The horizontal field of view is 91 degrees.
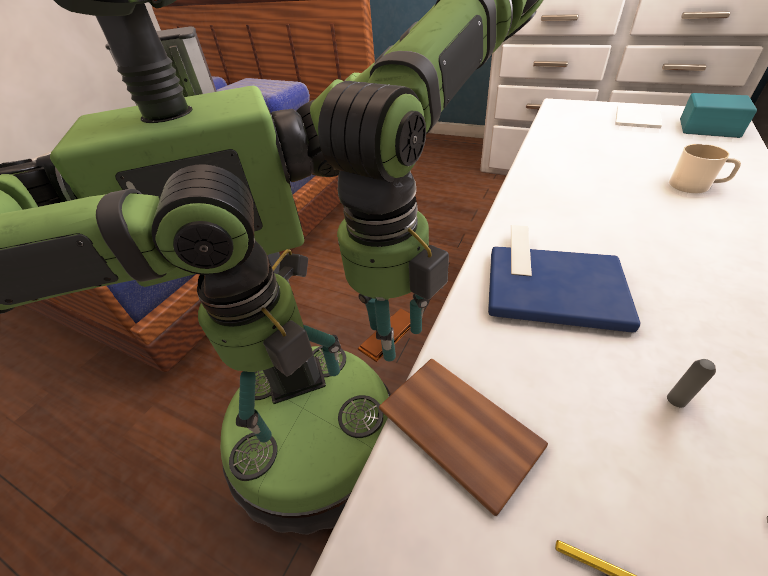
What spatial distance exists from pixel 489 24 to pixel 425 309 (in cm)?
149.1

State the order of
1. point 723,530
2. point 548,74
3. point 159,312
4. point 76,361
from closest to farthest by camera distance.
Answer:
1. point 723,530
2. point 159,312
3. point 76,361
4. point 548,74

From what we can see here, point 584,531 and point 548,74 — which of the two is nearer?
point 584,531

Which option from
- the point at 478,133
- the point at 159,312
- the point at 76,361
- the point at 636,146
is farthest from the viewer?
the point at 478,133

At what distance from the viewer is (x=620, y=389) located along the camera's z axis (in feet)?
1.960

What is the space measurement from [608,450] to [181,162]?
28.05 inches

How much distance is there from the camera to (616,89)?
6.761 feet

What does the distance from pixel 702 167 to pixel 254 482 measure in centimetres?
142.3

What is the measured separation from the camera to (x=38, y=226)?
236 millimetres

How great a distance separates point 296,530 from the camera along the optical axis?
1.062 m

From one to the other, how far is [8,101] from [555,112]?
3407 mm

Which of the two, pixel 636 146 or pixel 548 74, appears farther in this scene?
pixel 548 74

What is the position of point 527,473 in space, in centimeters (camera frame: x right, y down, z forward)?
(19.5, 25.2, 50.9)

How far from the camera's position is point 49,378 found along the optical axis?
5.394 ft

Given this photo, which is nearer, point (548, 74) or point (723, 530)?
point (723, 530)

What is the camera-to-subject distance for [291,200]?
59.6 centimetres

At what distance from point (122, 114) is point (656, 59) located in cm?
238.3

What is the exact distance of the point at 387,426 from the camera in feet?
1.915

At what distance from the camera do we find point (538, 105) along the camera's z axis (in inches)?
87.38

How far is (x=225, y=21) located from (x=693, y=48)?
273.0 cm

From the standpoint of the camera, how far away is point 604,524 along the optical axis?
0.467m

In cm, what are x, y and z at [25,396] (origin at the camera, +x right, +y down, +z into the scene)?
(-151.3, 45.8, 158.4)

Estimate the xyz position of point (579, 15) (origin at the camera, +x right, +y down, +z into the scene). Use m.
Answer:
(0.994, -1.385, 1.907)
